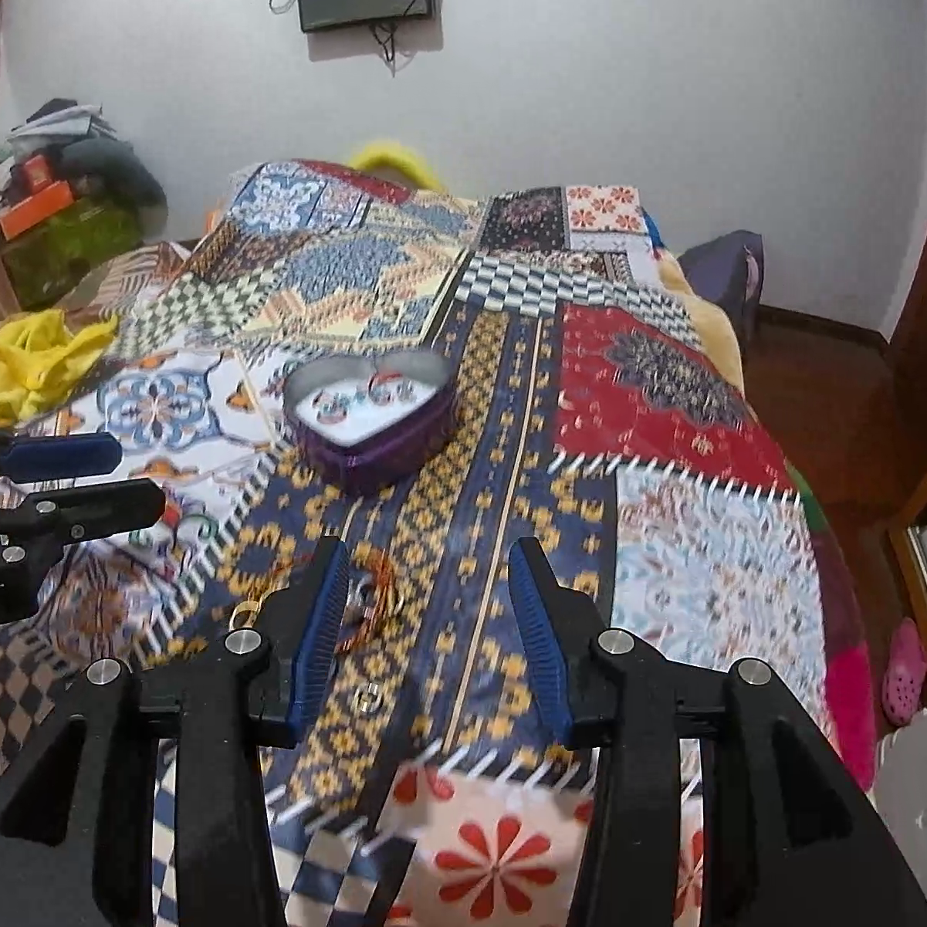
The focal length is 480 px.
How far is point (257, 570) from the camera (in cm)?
21.4
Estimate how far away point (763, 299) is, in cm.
139.6
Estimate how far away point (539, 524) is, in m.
0.209
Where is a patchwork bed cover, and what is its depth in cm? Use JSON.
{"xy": [427, 803], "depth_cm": 12.8}
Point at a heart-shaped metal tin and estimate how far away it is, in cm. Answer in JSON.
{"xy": [414, 381], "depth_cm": 27.9}
